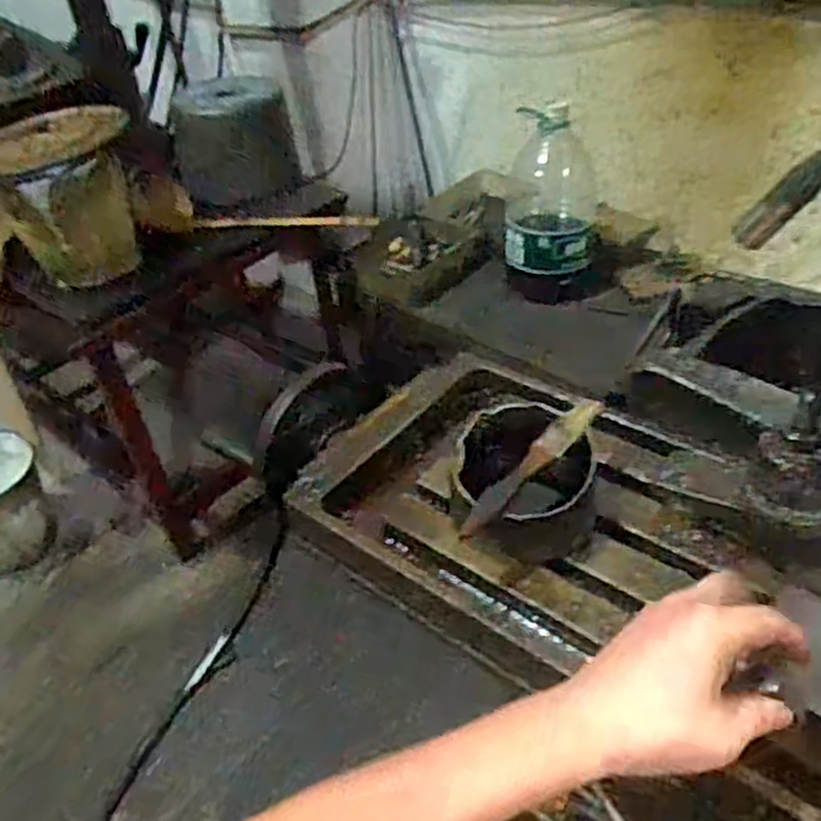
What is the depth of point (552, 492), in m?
0.534
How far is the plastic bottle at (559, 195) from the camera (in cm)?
149.9
